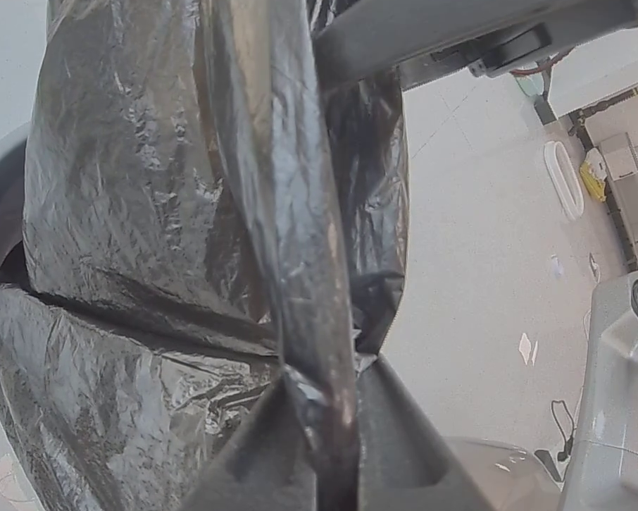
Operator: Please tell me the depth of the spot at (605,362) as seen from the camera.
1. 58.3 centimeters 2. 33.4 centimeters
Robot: 2. 33.4 centimeters
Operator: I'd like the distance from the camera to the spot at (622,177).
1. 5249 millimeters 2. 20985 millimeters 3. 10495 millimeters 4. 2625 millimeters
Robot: 4. 2625 millimeters
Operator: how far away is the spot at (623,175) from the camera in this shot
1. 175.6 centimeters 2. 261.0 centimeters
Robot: 2. 261.0 centimeters
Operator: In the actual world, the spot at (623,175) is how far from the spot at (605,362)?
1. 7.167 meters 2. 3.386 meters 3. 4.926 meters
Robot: 2. 3.386 meters
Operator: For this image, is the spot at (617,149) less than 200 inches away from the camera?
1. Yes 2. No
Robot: 1. Yes
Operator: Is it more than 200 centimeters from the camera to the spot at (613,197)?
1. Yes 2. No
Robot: 1. Yes
